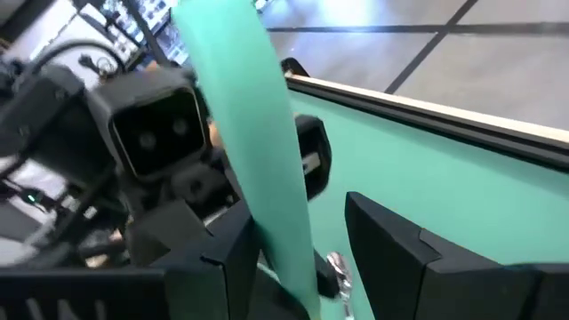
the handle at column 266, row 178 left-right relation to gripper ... left
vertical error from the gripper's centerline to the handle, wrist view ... 26 mm up
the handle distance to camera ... 73 mm
